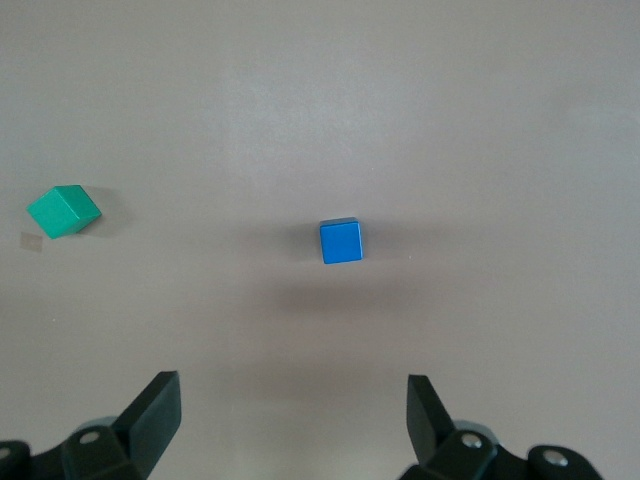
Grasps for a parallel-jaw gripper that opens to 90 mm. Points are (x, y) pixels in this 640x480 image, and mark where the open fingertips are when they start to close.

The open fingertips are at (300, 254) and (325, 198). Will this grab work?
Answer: No

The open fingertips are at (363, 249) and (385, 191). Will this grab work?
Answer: No

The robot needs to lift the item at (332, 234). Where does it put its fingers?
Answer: [[313, 242], [366, 235]]

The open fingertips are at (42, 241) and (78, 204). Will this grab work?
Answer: No

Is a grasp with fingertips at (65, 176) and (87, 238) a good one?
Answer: Yes

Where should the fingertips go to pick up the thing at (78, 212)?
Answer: [[50, 184], [87, 238]]

